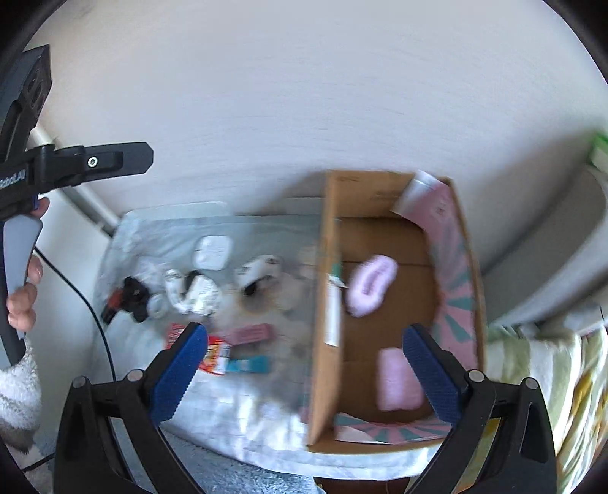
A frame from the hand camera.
Operator: Find the depth of the point at <141, 108>.
a) 22 centimeters
b) 15 centimeters
Robot: a)
Operator: Find the depth of the point at <227, 441>.
a) 10 centimeters
b) 2 centimeters
c) 5 centimeters
d) 22 centimeters
Robot: d)
Operator: Find the depth of the point at <206, 436>.
a) 45 centimeters
b) 22 centimeters
Robot: b)
Operator: Find the depth of the point at <124, 301>.
a) 13 centimeters
b) 20 centimeters
c) 30 centimeters
Robot: c)
Operator: Find the depth of the point at <221, 209>.
a) 65 centimeters
b) 38 centimeters
Robot: b)
Operator: Find the depth of the point at <402, 320>.
a) 14 centimeters
b) 28 centimeters
Robot: b)
Operator: distance camera the point at <241, 312>
a) 15 centimeters
b) 31 centimeters
Robot: b)
